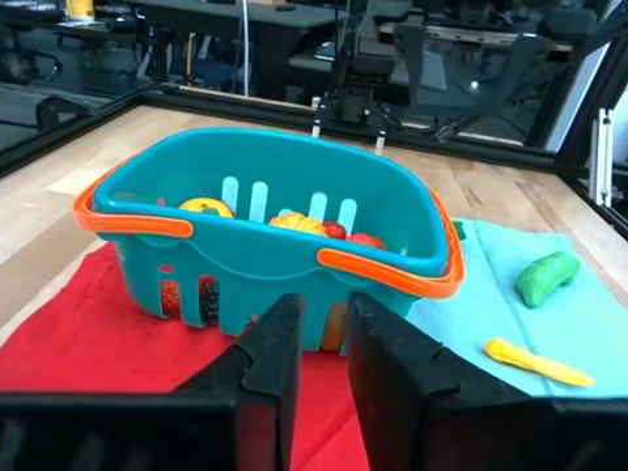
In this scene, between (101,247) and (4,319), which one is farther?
(101,247)

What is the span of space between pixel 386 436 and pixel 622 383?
1.069 ft

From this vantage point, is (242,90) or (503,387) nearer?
(503,387)

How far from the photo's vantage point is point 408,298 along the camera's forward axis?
24.6cm

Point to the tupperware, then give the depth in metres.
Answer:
[255,224], 0.225 metres

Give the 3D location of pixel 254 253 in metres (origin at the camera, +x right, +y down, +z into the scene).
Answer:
(-0.032, 0.010, 0.228)

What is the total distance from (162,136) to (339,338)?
46.6cm

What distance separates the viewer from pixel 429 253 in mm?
268

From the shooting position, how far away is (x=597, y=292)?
1.377ft

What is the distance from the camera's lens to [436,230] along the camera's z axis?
28.2 cm

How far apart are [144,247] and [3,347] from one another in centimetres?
11.0

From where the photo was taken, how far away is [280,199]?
37.9 centimetres

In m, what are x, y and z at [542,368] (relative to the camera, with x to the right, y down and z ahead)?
(0.158, 0.092, 0.302)

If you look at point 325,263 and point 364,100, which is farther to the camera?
point 364,100

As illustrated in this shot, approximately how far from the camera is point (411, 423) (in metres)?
0.064

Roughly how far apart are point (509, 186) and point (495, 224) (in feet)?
0.541

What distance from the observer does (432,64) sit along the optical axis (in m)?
0.430

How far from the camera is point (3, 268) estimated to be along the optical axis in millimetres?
312
